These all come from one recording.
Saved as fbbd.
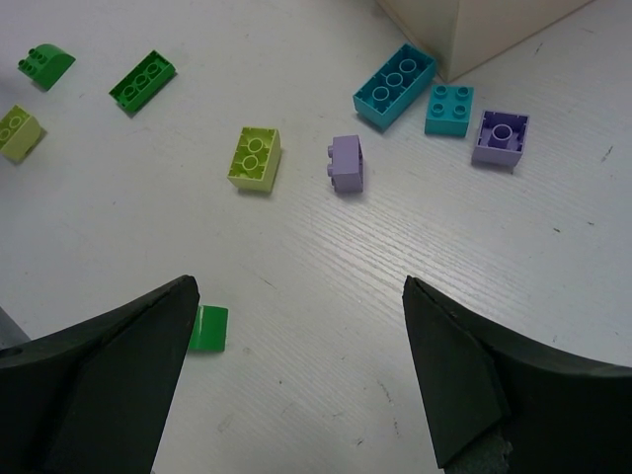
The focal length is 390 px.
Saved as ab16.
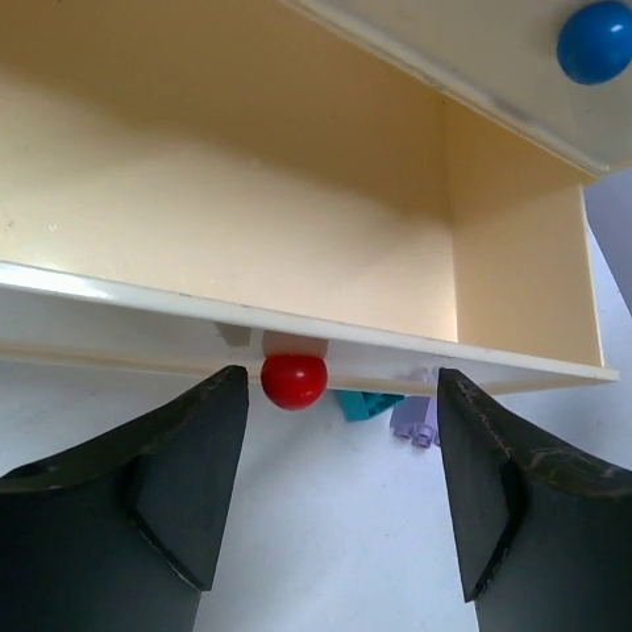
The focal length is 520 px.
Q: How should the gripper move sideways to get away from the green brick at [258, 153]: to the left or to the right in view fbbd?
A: right
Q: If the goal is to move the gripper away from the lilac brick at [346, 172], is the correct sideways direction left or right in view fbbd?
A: left
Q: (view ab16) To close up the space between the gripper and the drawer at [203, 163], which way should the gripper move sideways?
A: left
